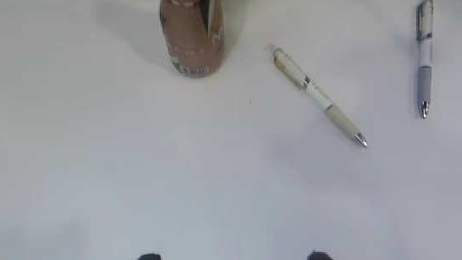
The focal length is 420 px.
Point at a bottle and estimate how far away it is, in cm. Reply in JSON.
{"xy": [189, 8], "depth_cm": 34.0}
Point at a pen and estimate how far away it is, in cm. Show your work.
Pixel: (284, 62)
Opposite edges: (270, 49), (368, 147)
Size in the image = √((368 - 270)² + (147 - 49)²) = 139 px
Real size ≈ 14.6 cm
Distance from the camera = focal length · real size / size in the image = 420 · 14.6 / 139 = 44.1 cm
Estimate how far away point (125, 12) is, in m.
0.464
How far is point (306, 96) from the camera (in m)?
0.429
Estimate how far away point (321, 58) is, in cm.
44.1
